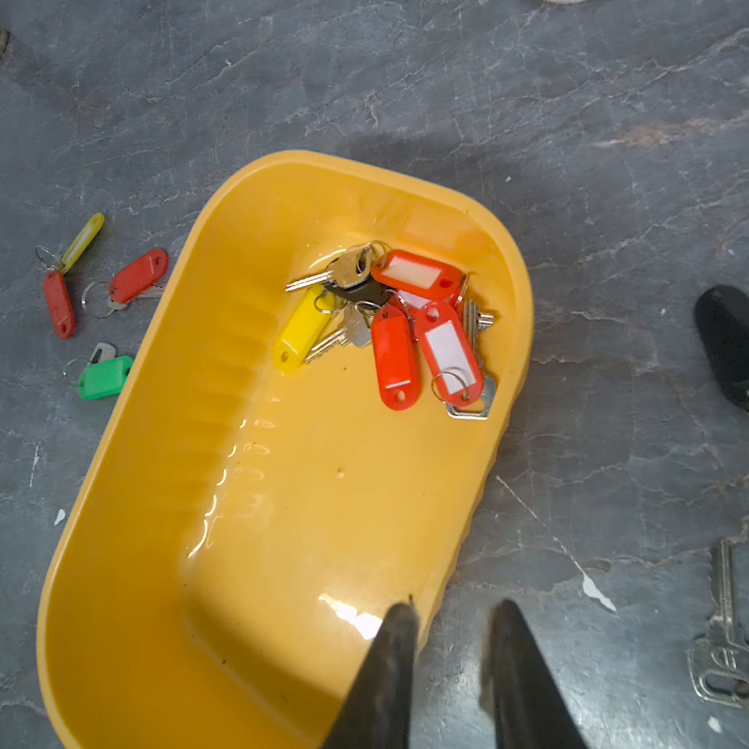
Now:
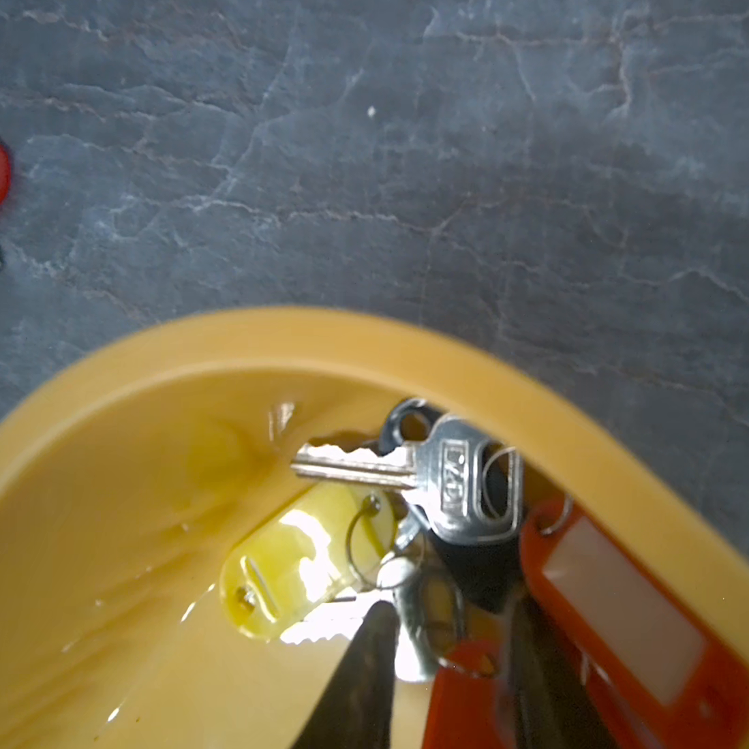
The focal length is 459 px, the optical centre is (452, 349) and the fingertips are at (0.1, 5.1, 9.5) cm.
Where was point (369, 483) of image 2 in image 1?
[316, 283]
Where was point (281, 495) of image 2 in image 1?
[287, 308]
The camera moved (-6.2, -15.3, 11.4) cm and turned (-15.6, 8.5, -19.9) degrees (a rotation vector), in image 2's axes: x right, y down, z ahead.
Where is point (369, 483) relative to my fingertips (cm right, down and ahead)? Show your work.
Same point in image 1: (316, 283)
Lens distortion: small
Corrected for the turn = (316, 283) rotated by (15.6, -8.5, 19.9) degrees = (281, 77)
Shift in y = 77 − 483 = -406 px
Pixels from centre = 77 − 349 = -272 px
Depth = (focal length × move down − pixels from centre × move ahead) ÷ shift = (459 × (-15.3) − (-272) × 11.4) ÷ (-406) = (-7022.7 − (-3100.8)) ÷ (-406) = -3921.9 ÷ (-406) = 9.7 cm
Right of the camera ≈ -1.7 cm
Down from the camera ≈ 2.6 cm
From the fingertips = (right, down, depth) − fingertips = (-1.7, 2.6, 9.7) − (0.1, 5.1, 9.5) = (-1.8, -2.5, 0.2) cm
Between the fingers? no
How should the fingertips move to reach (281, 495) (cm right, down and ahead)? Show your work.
Same point in image 1: (287, 308)
Lens distortion: small
Corrected for the turn = (287, 308) rotated by (15.6, -8.5, 19.9) degrees = (240, 93)
Shift in y = 93 − 495 = -402 px
Pixels from centre = 93 − 349 = -256 px
Depth = (focal length × move down − pixels from centre × move ahead) ÷ shift = (459 × (-15.3) − (-256) × 11.4) ÷ (-402) = (-7022.7 − (-2918.4)) ÷ (-402) = -4104.3 ÷ (-402) = 10.2 cm
Right of the camera ≈ -3.8 cm
Down from the camera ≈ 3.0 cm
From the fingertips = (right, down, depth) − fingertips = (-3.8, 3.0, 10.2) − (0.1, 5.1, 9.5) = (-3.9, -2.1, 0.7) cm
Between the fingers? maybe
